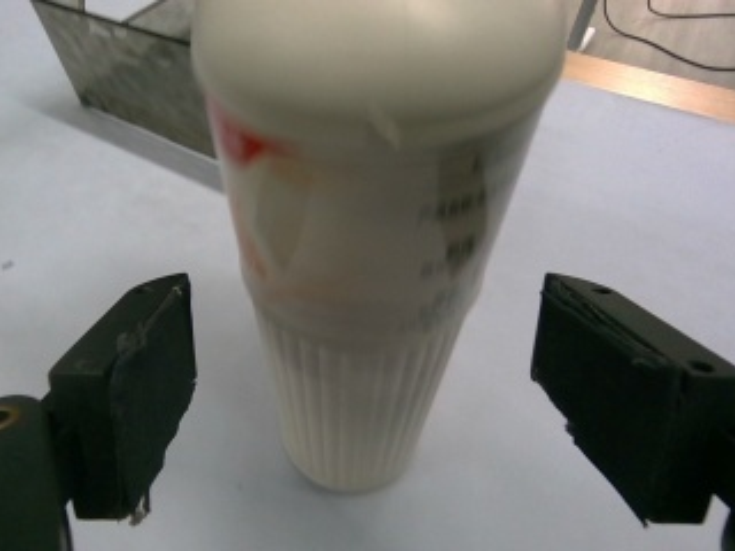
<question>Need depth of the surface at (416, 487) from the camera. Tell me briefly.</question>
<answer>19.4 centimetres.</answer>
<question>What's the depth of the surface at (288, 462) in this frame? Answer in a sentence.</question>
<answer>Its depth is about 19.6 centimetres.</answer>
<question>If I'm looking through this camera, how far away is the surface at (432, 412)? Tell me briefly.</question>
<answer>About 21.3 centimetres from the camera.</answer>
<question>Which is closer to where the photo was taken from, the surface at (717, 47) or the surface at (24, 187)? Answer in a sentence.</question>
<answer>The surface at (24, 187) is nearer.</answer>
<question>distance camera the surface at (545, 196)
Answer in a sentence.</question>
<answer>It's roughly 29.5 centimetres from the lens.</answer>
<question>From where this photo was taken, how far away is the surface at (145, 148)? Tell me briefly.</question>
<answer>31.0 centimetres.</answer>
